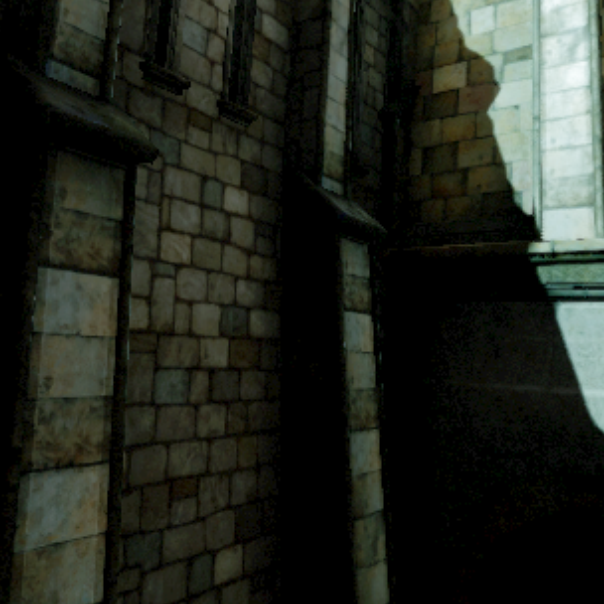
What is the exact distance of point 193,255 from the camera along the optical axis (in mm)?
5786

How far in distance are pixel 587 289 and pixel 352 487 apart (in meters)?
3.44

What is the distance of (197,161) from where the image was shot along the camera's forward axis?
589 centimetres

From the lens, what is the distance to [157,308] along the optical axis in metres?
5.41

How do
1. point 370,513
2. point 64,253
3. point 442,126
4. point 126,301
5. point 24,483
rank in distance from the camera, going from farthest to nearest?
point 442,126 → point 370,513 → point 126,301 → point 64,253 → point 24,483

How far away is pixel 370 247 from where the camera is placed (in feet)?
22.7

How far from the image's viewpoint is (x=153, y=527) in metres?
5.30

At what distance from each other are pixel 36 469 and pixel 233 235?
3.07 metres

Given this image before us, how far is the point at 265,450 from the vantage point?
640 cm

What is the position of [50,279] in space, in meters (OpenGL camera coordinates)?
(-1.50, 0.16, -3.84)

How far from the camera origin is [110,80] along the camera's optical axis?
14.9ft

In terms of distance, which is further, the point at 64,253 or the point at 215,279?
the point at 215,279

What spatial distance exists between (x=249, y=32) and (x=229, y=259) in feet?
8.11

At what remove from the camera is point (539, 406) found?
749 centimetres

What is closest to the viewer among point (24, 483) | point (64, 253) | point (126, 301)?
point (24, 483)

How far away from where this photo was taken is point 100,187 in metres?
4.17

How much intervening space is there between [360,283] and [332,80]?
232 cm

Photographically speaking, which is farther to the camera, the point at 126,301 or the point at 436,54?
the point at 436,54

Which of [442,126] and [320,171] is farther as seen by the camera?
[442,126]

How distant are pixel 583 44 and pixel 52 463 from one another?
7.15 m

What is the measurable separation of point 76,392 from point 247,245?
2801 mm

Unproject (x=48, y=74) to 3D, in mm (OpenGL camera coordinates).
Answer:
(-1727, 1564, -4182)

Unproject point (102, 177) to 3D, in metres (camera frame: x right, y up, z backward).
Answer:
(-1.33, 0.85, -4.19)
